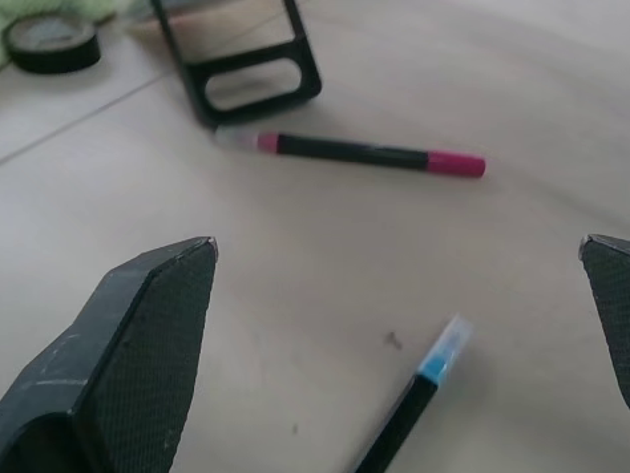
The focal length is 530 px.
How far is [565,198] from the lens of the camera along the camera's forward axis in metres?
0.269

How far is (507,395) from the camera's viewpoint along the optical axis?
0.188 metres

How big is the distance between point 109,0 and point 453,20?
0.250 meters

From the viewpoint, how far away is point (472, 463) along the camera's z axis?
170 mm

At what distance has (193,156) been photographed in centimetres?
27.6

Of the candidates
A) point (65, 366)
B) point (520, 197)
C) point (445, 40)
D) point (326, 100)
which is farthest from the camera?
point (445, 40)

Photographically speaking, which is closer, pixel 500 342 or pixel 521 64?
pixel 500 342

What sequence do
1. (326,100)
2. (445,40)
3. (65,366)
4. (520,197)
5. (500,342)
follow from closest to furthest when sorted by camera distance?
(65,366) < (500,342) < (520,197) < (326,100) < (445,40)

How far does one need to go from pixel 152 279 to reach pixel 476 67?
13.12 inches

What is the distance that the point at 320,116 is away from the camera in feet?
1.007

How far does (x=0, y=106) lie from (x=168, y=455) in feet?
0.930

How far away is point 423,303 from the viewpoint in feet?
0.706

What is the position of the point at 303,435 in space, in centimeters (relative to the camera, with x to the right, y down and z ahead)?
(-0.4, 6.6, 17.5)

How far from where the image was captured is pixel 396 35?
1.235 ft

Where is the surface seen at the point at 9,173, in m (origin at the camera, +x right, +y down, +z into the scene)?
(-0.144, -0.030, 0.257)

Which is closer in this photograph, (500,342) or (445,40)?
(500,342)

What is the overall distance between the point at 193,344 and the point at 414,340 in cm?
13.0

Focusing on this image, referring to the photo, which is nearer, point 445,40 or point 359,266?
point 359,266

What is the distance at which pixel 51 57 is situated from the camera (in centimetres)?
31.2

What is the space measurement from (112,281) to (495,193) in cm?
23.0

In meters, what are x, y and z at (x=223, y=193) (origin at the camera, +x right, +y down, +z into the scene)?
(-0.043, -0.021, 0.257)

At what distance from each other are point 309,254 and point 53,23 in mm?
234

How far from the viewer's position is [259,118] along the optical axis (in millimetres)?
302
